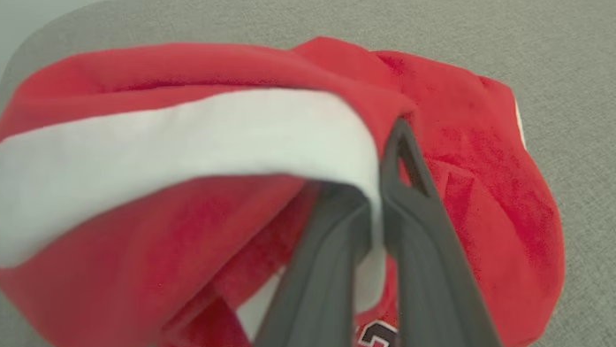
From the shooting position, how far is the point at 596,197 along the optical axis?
23.0cm

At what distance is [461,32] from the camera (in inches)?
13.12

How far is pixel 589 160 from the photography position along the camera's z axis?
0.813 feet

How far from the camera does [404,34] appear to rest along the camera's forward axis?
32.8cm

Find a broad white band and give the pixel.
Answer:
(168, 155)

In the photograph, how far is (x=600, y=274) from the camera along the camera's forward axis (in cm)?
20.1

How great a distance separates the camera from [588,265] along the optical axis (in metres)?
0.205

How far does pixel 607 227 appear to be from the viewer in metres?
0.219

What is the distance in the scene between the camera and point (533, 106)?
0.277 meters
